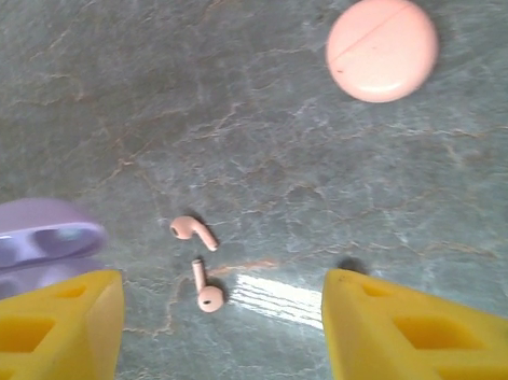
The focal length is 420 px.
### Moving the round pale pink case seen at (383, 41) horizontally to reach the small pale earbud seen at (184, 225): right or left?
left

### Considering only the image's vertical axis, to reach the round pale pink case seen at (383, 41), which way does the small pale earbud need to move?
up

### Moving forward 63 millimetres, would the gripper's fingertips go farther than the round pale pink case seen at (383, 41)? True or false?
false

